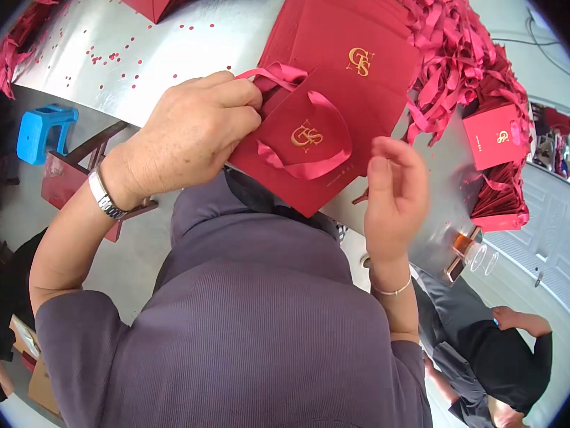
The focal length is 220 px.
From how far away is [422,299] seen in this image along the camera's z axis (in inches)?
40.31

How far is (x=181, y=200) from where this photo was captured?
13.29 inches

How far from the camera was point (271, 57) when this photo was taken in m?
0.172

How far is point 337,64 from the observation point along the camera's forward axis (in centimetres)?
17.8

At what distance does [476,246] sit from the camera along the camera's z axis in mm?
356

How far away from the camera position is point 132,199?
143mm

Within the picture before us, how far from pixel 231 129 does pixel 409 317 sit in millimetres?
317

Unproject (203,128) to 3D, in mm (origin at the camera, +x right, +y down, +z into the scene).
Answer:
(-55, -59, 134)

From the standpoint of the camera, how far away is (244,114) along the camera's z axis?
0.149 meters

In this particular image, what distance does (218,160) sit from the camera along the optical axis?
171mm

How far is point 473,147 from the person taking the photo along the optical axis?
0.315 metres

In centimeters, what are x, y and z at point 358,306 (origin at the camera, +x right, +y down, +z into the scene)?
(7.5, 9.4, 20.0)

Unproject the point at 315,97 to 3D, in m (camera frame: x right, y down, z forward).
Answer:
(0.027, -0.103, 0.172)
